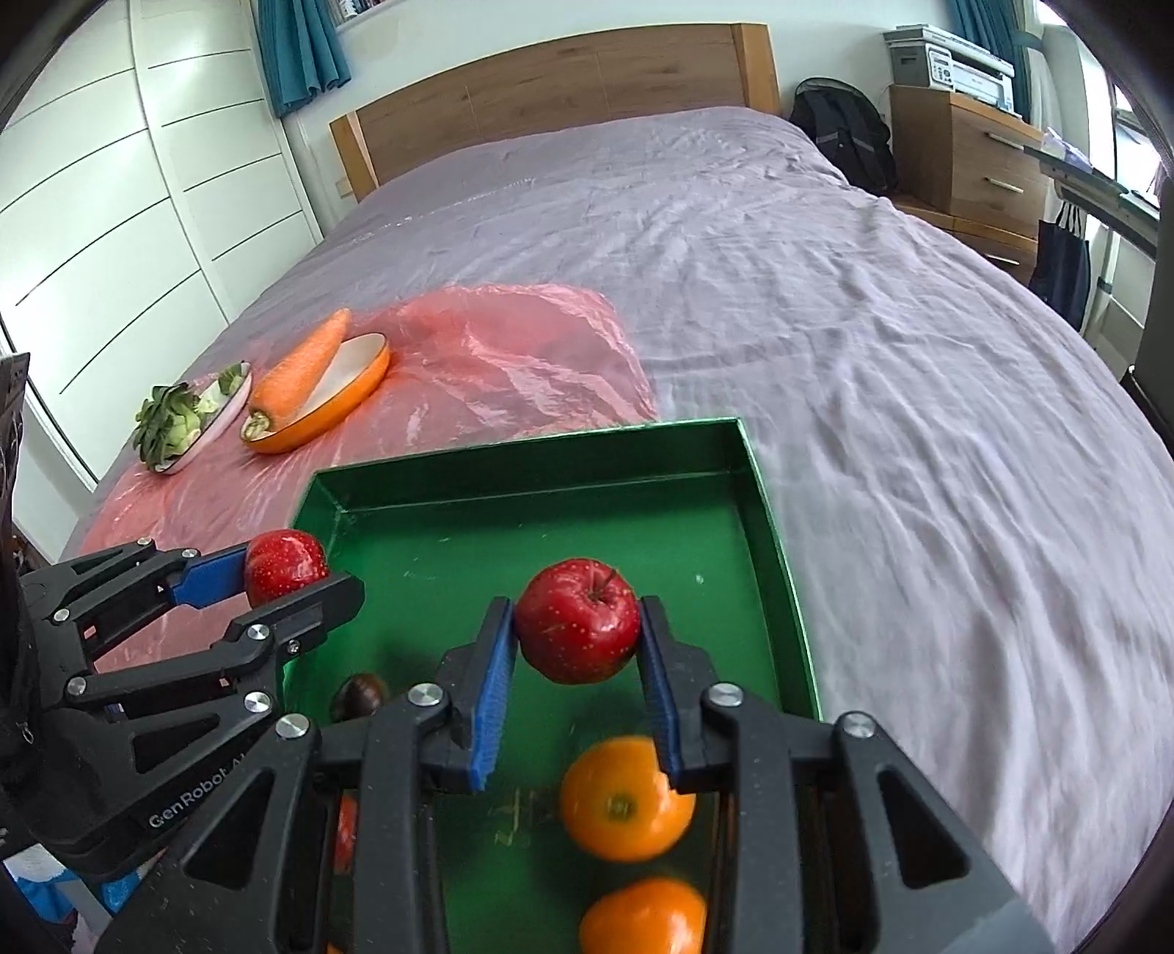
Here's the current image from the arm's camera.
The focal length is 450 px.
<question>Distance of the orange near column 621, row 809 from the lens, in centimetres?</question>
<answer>9.4 centimetres.</answer>
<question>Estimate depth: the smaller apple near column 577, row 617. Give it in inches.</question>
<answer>3.8 inches.</answer>
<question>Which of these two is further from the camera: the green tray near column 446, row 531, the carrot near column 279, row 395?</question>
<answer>The carrot.</answer>
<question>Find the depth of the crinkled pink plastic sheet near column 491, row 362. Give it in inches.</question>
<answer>11.5 inches.</answer>
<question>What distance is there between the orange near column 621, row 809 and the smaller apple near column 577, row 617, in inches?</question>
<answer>2.1 inches.</answer>
